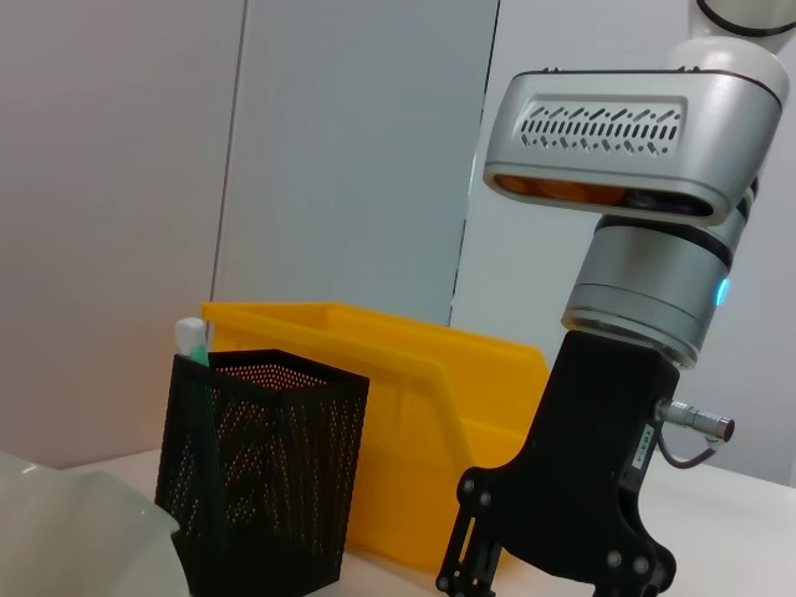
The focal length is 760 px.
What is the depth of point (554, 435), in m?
0.275
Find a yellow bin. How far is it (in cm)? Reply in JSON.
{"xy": [435, 376], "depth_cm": 39.9}
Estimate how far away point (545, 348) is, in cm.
90.5
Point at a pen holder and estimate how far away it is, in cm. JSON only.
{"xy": [264, 432], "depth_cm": 34.0}
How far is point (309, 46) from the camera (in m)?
0.634
